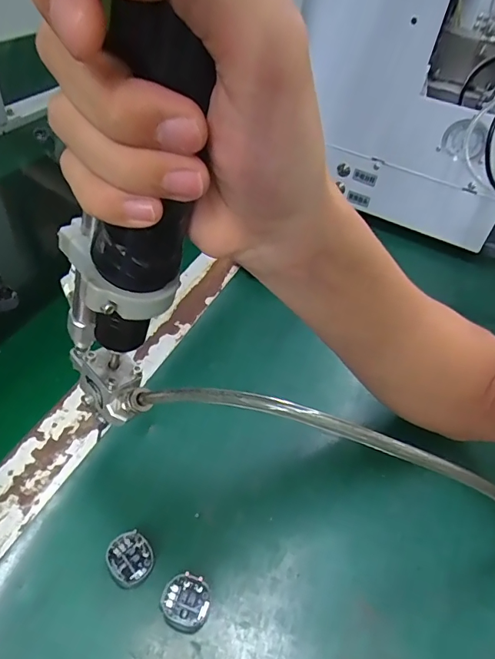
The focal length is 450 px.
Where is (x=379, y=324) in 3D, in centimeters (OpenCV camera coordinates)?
(6.6, -0.3, 22.6)

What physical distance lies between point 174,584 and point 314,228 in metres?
0.225

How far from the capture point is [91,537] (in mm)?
284

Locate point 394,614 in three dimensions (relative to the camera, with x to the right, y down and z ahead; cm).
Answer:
(8.9, 17.2, 27.3)

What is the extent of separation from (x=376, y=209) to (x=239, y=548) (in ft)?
1.442

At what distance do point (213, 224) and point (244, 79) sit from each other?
0.061 m

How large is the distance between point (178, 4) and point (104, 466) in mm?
280

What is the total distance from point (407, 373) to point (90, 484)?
0.711 feet

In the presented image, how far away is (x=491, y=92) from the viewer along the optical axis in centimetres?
54.1

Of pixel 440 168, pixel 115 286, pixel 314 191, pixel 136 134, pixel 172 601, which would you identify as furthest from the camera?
pixel 440 168

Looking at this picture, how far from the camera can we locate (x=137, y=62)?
0.118 m

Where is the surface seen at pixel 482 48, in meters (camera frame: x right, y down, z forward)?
(0.261, -0.312, 0.500)

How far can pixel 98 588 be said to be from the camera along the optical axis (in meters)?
0.268

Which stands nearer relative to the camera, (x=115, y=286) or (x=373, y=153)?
(x=115, y=286)

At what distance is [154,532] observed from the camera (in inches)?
11.48

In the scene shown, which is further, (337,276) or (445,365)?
(445,365)

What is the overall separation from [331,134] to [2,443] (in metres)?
0.576

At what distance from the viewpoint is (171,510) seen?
0.301 metres

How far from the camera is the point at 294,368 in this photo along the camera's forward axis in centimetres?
38.6

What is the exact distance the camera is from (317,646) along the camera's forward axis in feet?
0.851

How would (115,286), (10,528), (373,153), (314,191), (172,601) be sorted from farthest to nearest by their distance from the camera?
(373,153) > (10,528) > (172,601) > (115,286) > (314,191)

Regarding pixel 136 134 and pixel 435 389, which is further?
pixel 435 389

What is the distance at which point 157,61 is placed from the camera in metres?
0.118
